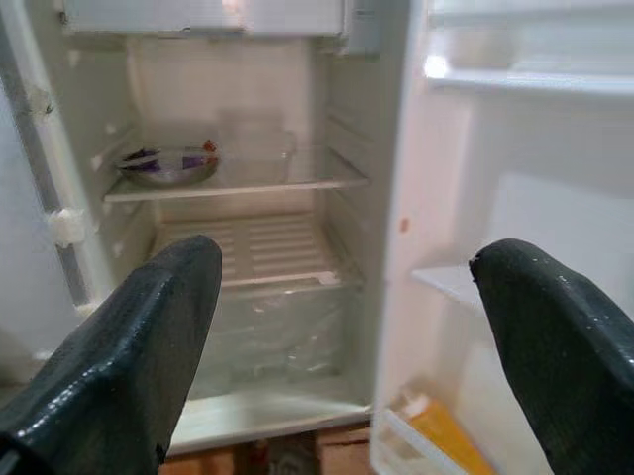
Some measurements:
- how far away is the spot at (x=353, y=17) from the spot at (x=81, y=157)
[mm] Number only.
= 394
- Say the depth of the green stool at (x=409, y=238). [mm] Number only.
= Not in view
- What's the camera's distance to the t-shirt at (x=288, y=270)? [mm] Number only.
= Not in this picture
